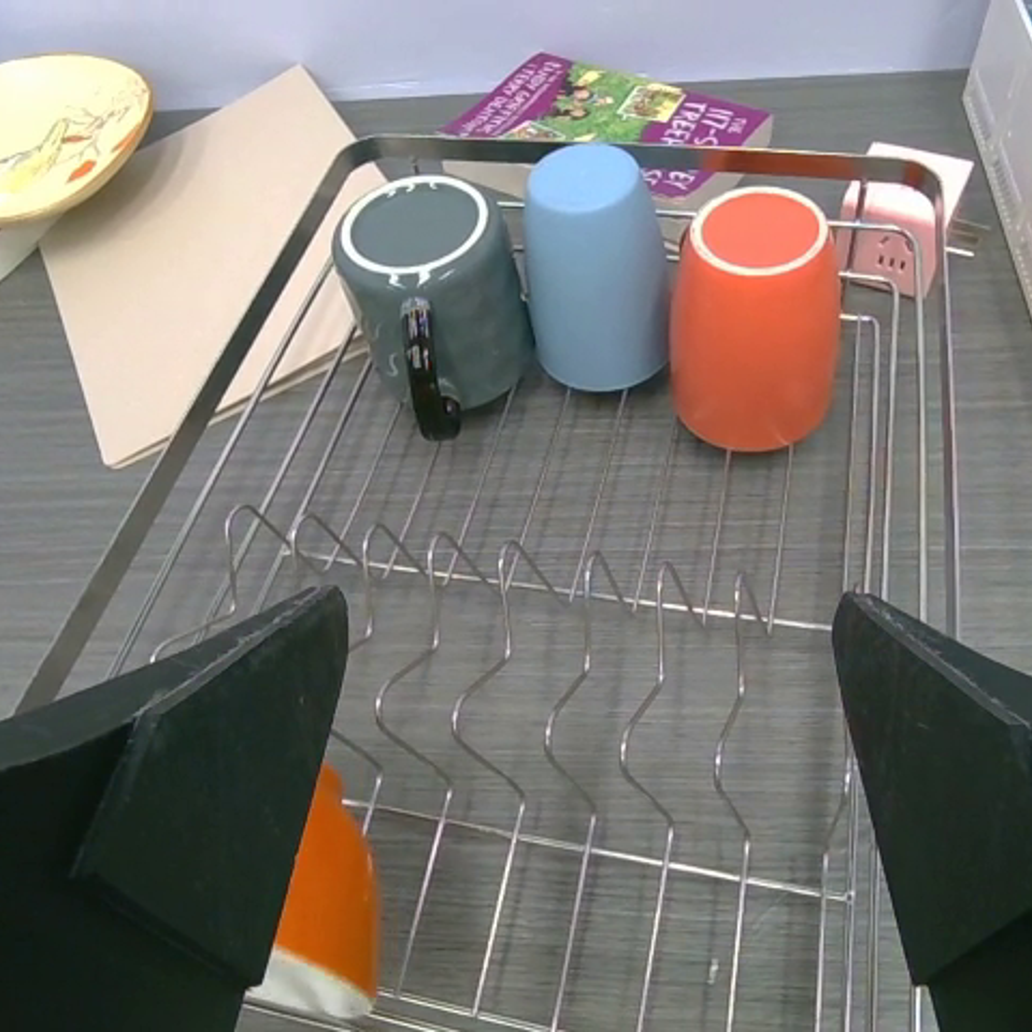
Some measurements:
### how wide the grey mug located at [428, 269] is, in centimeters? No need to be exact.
Approximately 8cm.

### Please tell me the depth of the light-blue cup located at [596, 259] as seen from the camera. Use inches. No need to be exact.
The depth is 15in.

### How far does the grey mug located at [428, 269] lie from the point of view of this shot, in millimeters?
I'd say 381mm.

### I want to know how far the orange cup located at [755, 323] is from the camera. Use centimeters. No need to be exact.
It's about 36cm away.

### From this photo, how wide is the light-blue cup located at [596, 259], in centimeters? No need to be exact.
It's about 7cm across.

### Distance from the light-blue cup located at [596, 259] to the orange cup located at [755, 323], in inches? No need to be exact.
About 3in apart.

